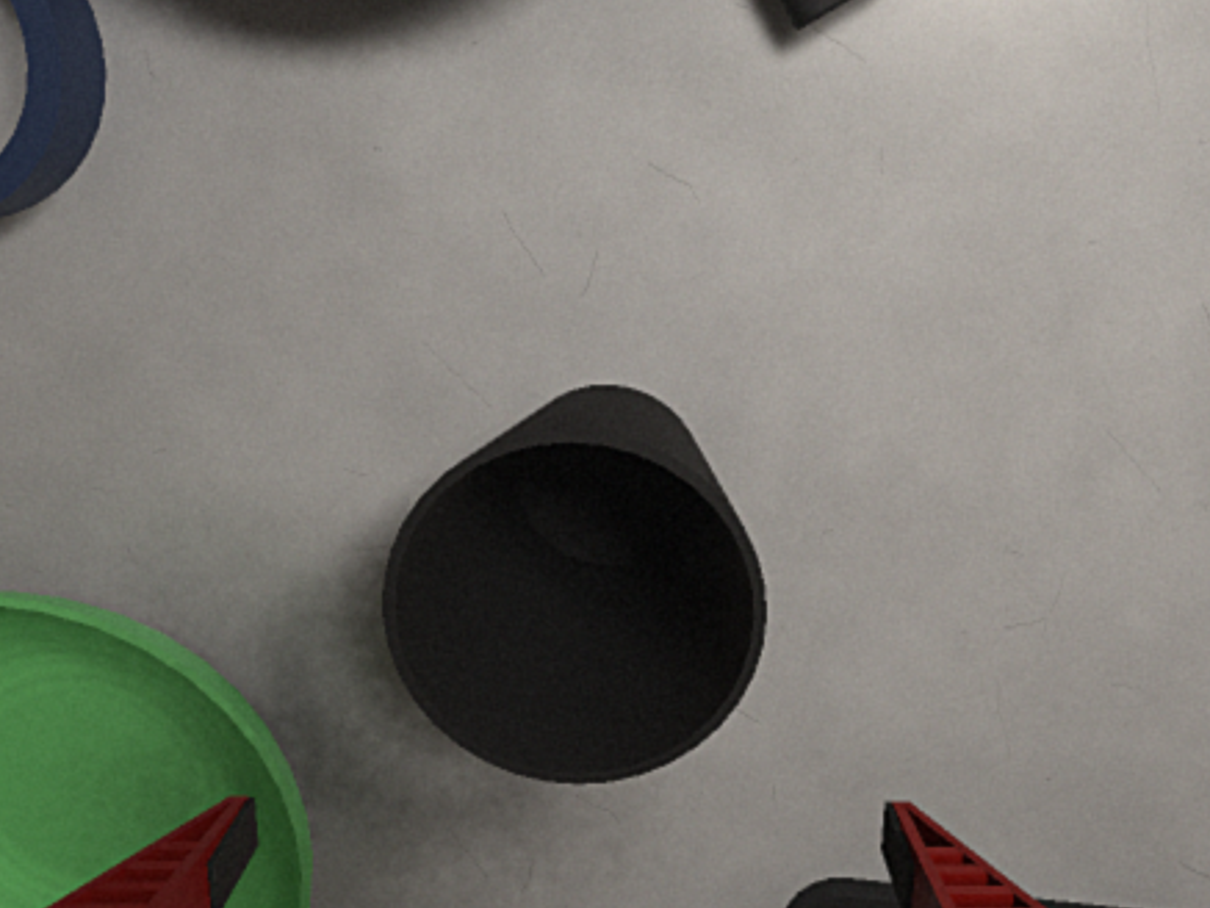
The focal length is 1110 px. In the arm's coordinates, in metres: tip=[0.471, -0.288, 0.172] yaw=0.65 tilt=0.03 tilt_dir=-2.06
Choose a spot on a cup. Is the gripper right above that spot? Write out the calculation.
Cup: at (577, 593)
Where the gripper would land: (632, 466)
Error right in the image: about -0.016 m
Error up in the image: about -0.034 m
Image right, in the arm's axes = (cos(yaw), sin(yaw)) = (cos(0.65), sin(0.65)) = (0.796, 0.605)
Image up, in the arm's axes = (-sin(yaw), cos(yaw)) = (-0.605, 0.796)
Move = error right * image right + error up * image up = -0.016 * (0.796, 0.605) + (-0.034) * (-0.605, 0.796) = (0.008, -0.037) m
Target = tip + move = (0.471, -0.288) + (0.008, -0.037) = (0.479, -0.325) m
Distance to move = sqrt(0.008^2 + (-0.037)^2) = 0.038 m
Lined up (within 0.02 m)? 0.038 >= 0.02, so no
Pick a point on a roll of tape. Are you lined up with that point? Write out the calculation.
Roll of tape: at (48, 31)
Where the gripper would land: (632, 466)
Error right in the image: about -0.159 m
Error up in the image: about 0.125 m
Image right, in the arm's axes = (cos(yaw), sin(yaw)) = (cos(0.65), sin(0.65)) = (0.796, 0.605)
Image up, in the arm's axes = (-sin(yaw), cos(yaw)) = (-0.605, 0.796)
Move = error right * image right + error up * image up = -0.159 * (0.796, 0.605) + 0.125 * (-0.605, 0.796) = (-0.202, 0.003) m
Target = tip + move = (0.471, -0.288) + (-0.202, 0.003) = (0.269, -0.285) m
Distance to move = sqrt((-0.202)^2 + 0.003^2) = 0.202 m
Lined up (within 0.02 m)? 0.202 >= 0.02, so no
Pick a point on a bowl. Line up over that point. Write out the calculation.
Bowl: at (29, 798)
Where the gripper would land: (632, 466)
Error right in the image: about -0.208 m
Error up in the image: about -0.125 m
Image right, in the arm's axes = (cos(yaw), sin(yaw)) = (cos(0.65), sin(0.65)) = (0.796, 0.605)
Image up, in the arm's axes = (-sin(yaw), cos(yaw)) = (-0.605, 0.796)
Move = error right * image right + error up * image up = -0.208 * (0.796, 0.605) + (-0.125) * (-0.605, 0.796) = (-0.090, -0.225) m
Target = tip + move = (0.471, -0.288) + (-0.090, -0.225) = (0.381, -0.513) m
Distance to move = sqrt((-0.090)^2 + (-0.225)^2) = 0.242 m
Already lined up (within 0.02 m)? 0.242 >= 0.02, so no
